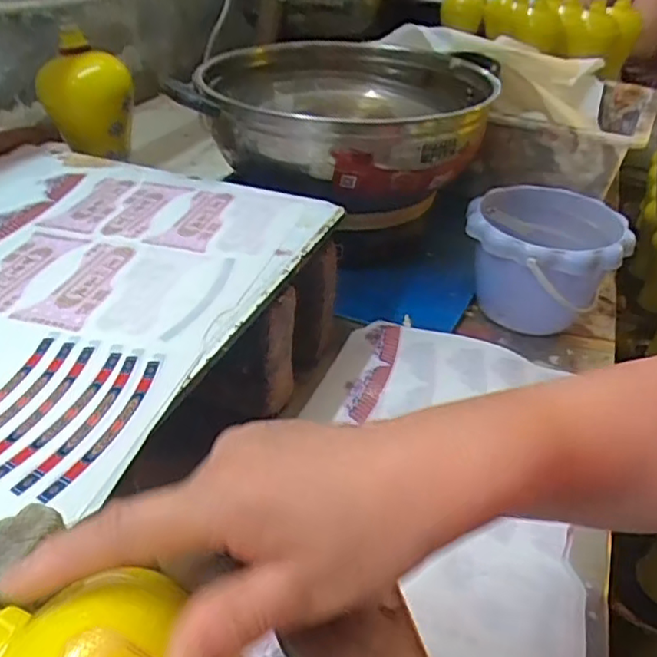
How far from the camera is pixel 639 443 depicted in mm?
275

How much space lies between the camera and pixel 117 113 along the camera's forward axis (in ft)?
2.259

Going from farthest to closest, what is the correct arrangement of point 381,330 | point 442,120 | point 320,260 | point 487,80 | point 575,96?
point 575,96
point 487,80
point 381,330
point 442,120
point 320,260

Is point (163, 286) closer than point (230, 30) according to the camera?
Yes

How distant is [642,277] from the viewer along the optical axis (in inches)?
53.43

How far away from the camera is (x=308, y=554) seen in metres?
0.204

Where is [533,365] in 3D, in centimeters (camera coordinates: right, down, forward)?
(20.1, 3.7, 59.5)

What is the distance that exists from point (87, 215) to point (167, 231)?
0.081 meters

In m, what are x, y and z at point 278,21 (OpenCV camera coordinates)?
(-0.091, -0.557, 1.098)

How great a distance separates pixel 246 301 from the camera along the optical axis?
16.92 inches

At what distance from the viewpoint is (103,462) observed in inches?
12.23

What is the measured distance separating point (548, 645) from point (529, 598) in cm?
3.0

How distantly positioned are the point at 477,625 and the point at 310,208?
35.9 cm

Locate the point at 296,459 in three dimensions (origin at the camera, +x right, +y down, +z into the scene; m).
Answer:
(-0.011, 0.047, 0.216)

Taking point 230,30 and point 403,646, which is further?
point 230,30

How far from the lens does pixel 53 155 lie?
2.108 ft

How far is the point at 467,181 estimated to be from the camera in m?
0.931

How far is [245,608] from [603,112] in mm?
1149

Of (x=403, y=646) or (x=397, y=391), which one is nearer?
(x=403, y=646)

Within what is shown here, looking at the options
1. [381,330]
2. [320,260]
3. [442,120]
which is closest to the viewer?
[320,260]

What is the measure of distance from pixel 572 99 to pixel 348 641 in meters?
1.152

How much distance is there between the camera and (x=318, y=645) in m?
0.221

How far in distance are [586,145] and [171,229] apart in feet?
1.855
